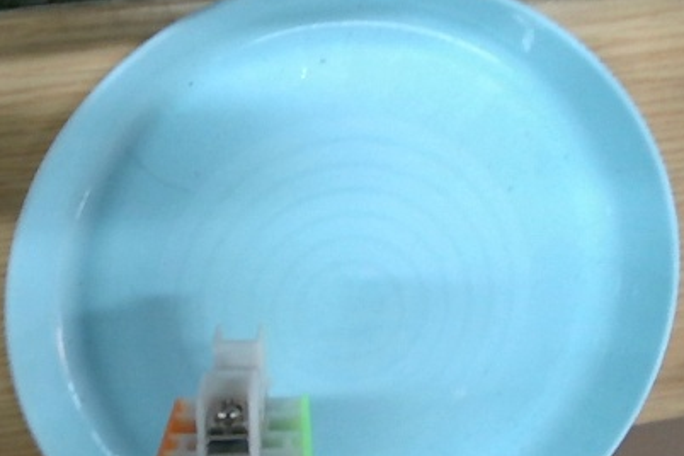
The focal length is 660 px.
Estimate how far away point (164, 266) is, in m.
0.187
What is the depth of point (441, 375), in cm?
21.0
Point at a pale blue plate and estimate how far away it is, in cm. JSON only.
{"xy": [381, 167], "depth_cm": 18.7}
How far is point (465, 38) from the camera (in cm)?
17.4
